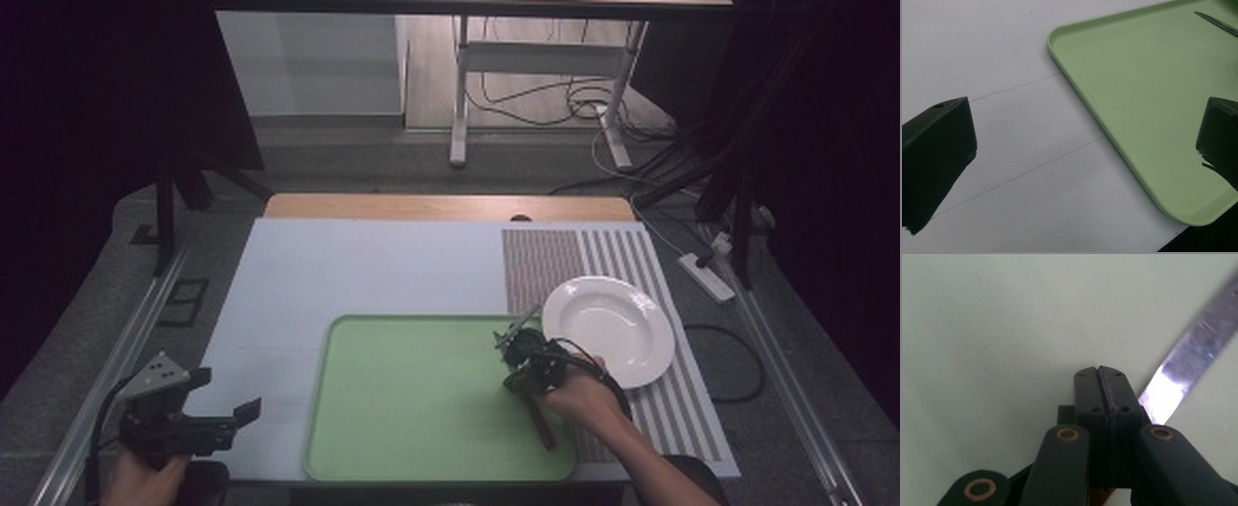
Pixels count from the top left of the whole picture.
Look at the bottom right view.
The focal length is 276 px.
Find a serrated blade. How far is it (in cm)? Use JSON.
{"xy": [1210, 336], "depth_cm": 11.0}
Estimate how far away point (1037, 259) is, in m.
0.115
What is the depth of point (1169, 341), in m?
0.111
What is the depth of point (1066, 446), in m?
0.067
